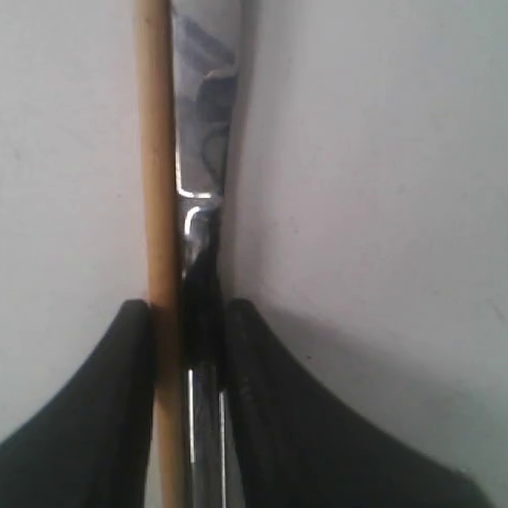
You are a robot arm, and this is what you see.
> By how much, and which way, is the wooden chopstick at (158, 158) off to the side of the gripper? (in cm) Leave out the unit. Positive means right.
-0.4
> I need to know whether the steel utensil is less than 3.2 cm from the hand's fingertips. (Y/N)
N
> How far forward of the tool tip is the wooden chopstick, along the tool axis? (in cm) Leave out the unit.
0.5
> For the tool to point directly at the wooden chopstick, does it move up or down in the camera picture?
up
